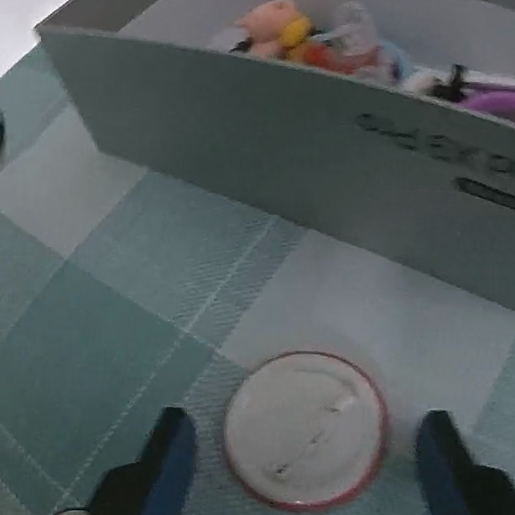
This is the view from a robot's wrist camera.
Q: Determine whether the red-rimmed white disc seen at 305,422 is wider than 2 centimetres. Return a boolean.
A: true
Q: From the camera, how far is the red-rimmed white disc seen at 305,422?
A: 13 centimetres
